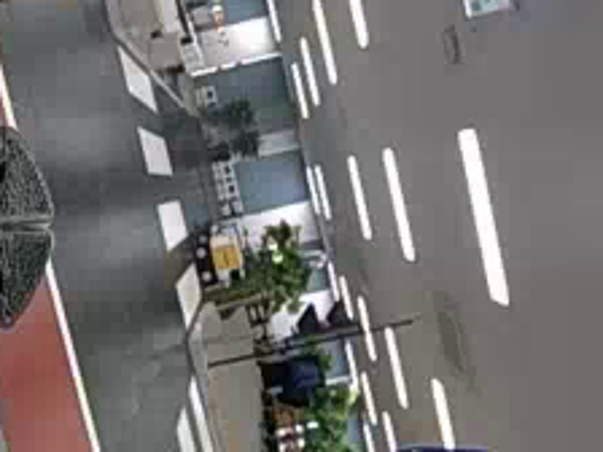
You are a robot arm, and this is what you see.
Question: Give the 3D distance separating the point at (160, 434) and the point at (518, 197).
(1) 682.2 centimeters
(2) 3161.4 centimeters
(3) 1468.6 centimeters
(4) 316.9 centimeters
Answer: 4

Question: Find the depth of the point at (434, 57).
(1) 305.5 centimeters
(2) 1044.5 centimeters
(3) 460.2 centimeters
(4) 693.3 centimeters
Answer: 3

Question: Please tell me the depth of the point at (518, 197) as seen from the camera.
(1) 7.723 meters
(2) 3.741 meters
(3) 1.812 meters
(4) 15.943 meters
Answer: 2

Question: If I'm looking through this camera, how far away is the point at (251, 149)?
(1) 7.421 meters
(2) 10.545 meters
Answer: 2

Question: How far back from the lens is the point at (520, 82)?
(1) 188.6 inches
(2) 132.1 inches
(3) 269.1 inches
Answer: 2

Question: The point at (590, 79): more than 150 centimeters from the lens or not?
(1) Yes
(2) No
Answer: 1

